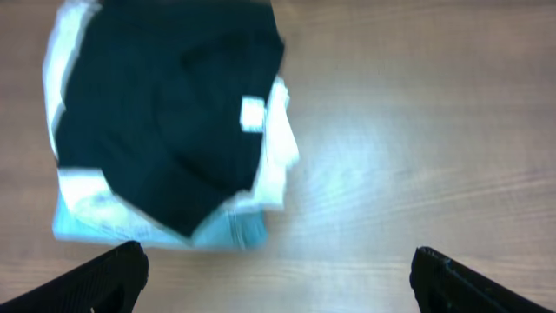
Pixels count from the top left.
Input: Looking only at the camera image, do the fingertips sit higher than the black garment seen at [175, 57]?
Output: no
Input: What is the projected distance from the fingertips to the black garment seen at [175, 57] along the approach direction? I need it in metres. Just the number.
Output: 0.226
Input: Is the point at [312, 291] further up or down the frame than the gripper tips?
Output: down
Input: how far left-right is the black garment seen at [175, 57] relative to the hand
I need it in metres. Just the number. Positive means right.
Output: -0.104
